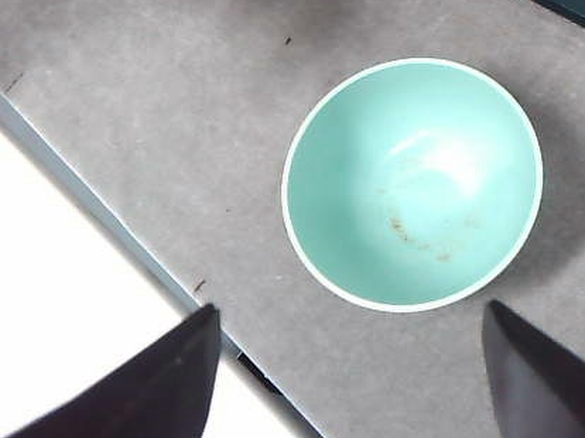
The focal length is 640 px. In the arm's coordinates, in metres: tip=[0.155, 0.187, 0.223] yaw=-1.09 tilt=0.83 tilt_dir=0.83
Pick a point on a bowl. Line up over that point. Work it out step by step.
Bowl: at (413, 173)
Spot straight below the gripper: (499, 391)
Gap right in the image ≈ -0.034 m
Gap up in the image ≈ 0.112 m
Image right, in the arm's axes = (cos(yaw), sin(yaw)) = (cos(-1.09), sin(-1.09)) = (0.462, -0.887)
Image up, in the arm's axes = (-sin(yaw), cos(yaw)) = (0.887, 0.462)
Move = gap right × image right + gap up × image up = -0.034 × (0.462, -0.887) + 0.112 × (0.887, 0.462) = (0.084, 0.082) m
Target = tip + move = (0.155, 0.187) + (0.084, 0.082) = (0.239, 0.269) m
Distance to move = √(0.084² + 0.082²) = 0.117 m
Lined up before moving (within 0.02 m)? 0.117 ≥ 0.02, so no
